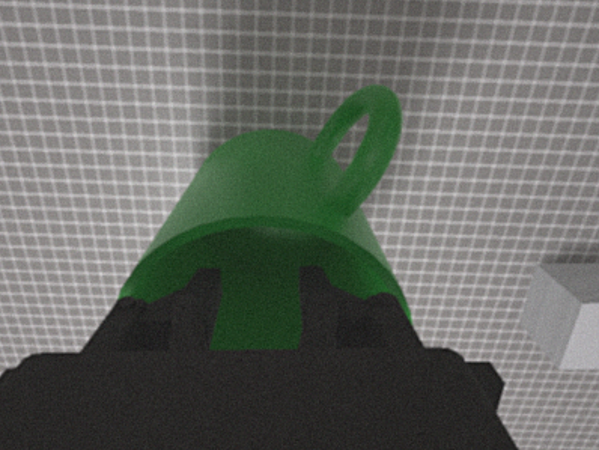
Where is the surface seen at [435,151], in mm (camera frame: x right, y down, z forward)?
(69, -38, 197)

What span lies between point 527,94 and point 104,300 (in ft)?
0.84

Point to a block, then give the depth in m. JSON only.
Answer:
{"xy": [596, 315], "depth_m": 0.200}

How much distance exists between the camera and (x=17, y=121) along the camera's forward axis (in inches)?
7.03

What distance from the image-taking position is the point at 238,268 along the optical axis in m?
0.22

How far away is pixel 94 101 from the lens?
0.18 metres

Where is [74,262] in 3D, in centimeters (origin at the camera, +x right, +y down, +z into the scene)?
(-13.2, 2.2, 21.5)

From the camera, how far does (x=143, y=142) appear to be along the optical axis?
0.19m

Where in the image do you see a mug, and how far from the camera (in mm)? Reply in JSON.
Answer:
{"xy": [283, 199], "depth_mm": 104}

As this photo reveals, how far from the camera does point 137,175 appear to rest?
0.19 m

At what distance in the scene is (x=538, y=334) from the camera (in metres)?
0.23

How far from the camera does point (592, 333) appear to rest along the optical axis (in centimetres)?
20.5

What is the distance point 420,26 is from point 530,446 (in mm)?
309

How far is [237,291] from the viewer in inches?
7.84
